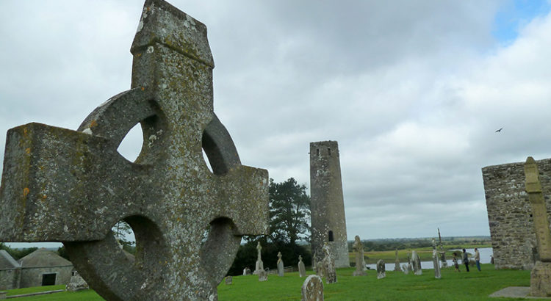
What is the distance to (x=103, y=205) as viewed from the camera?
7.02ft

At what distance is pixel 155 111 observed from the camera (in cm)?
262

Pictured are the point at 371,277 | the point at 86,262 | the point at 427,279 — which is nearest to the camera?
the point at 86,262

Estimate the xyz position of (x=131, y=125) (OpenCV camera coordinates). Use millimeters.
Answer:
(-965, -165, 2402)

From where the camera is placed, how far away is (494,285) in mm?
12359

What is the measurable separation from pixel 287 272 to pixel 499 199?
18.0 m

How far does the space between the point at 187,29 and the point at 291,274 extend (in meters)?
24.2

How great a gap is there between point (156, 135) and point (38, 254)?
3856cm

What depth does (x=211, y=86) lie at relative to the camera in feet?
10.3

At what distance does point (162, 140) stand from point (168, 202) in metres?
0.46

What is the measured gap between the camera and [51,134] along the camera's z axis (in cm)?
194

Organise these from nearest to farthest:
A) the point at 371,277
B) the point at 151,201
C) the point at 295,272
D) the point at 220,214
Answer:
the point at 151,201
the point at 220,214
the point at 371,277
the point at 295,272

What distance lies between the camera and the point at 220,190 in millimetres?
3021

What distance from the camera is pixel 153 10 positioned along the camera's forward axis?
2.74 meters

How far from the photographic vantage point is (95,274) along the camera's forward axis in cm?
209

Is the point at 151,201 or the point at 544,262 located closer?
the point at 151,201

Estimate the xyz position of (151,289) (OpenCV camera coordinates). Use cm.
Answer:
(-83, 93, 239)

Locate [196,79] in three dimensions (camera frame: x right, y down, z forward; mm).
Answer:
(-657, -590, 2975)

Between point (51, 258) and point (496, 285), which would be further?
point (51, 258)

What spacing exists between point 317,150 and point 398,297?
22.5m

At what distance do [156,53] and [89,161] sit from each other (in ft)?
3.23

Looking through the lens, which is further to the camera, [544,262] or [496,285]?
[496,285]

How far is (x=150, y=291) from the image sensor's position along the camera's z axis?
2.38 m
